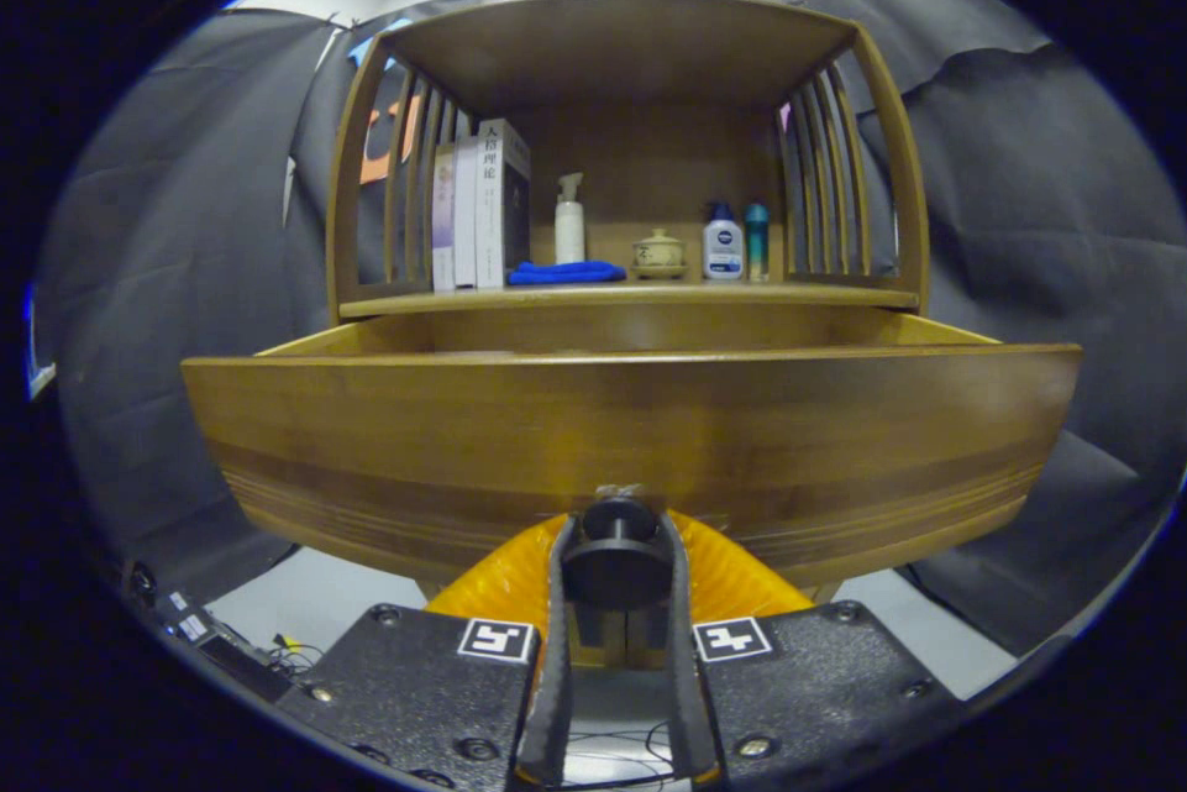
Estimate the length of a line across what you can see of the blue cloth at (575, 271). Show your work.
Physical span: about 14.7 cm
Opposite edges: (510, 273), (624, 271)
Span in the image = sqrt((624 - 510)^2 + (273 - 271)^2) = 114 px
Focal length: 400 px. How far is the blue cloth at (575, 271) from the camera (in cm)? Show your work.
Depth = focal length * physical span / span in the image = 400 * 14.7 / 114 = 51.6 cm
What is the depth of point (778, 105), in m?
0.50
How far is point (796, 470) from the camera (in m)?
0.14
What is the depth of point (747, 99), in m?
0.51
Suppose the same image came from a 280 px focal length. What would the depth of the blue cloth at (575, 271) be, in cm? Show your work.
Depth = focal length * physical span / span in the image = 280 * 14.7 / 114 = 36.1 cm
